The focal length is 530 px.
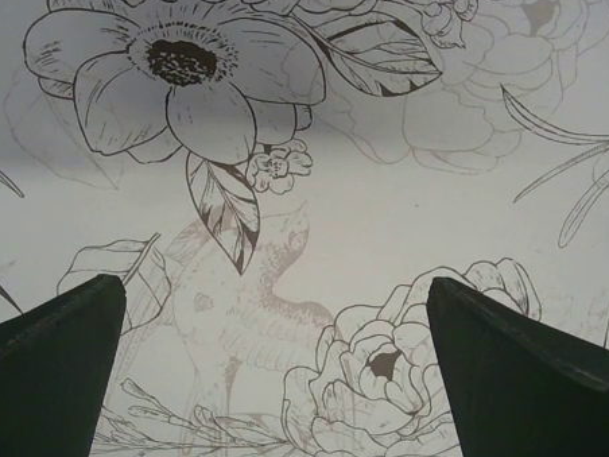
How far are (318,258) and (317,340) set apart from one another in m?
0.039

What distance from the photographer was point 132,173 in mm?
188

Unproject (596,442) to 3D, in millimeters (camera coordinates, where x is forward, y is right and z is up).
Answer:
(71, 39, -28)

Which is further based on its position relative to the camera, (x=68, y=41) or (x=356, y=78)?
(x=356, y=78)

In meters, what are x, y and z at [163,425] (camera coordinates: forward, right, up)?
(0.232, -0.063, -0.087)

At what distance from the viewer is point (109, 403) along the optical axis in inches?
8.76

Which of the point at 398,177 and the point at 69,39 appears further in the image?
the point at 398,177

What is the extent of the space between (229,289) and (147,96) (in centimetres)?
8.1

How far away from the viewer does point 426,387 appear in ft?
0.820

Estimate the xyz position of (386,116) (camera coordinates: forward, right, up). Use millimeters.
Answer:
(197, 30, 42)

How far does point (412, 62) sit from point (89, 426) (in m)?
0.156

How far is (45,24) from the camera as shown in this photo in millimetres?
165

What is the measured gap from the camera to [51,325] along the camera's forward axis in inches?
4.14

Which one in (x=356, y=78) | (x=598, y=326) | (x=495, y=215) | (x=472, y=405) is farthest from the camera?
(x=598, y=326)

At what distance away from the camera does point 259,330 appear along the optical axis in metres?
0.222

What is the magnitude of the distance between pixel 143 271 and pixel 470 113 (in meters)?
0.140

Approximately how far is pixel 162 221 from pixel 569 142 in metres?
0.164

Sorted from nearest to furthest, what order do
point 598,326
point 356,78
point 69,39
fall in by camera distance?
point 69,39
point 356,78
point 598,326

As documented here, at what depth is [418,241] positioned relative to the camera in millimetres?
220

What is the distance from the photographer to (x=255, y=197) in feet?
0.656

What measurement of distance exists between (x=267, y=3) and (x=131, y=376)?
15.7 centimetres

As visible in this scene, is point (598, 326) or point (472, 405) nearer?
point (472, 405)

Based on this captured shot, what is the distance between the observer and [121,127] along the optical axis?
0.594ft
